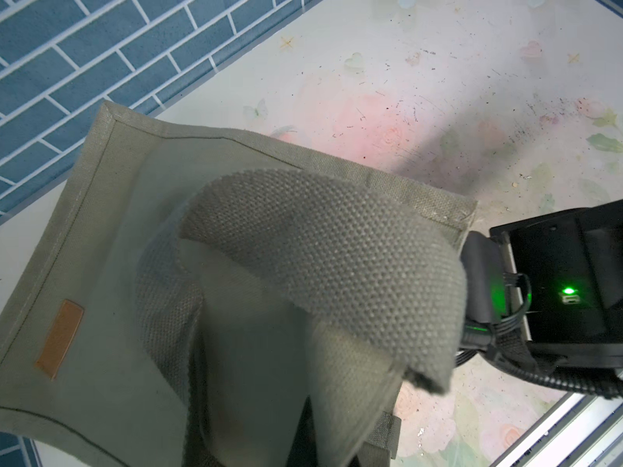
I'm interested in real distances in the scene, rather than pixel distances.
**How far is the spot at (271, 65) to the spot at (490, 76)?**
Straight line: 381 mm.

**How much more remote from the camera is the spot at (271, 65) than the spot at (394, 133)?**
Around 67 mm deeper.

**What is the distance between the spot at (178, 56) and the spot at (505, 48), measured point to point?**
About 568 mm.

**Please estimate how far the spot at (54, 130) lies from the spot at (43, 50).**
Roughly 111 mm.

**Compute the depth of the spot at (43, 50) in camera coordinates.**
The camera is 384 mm from the spot at (43, 50).

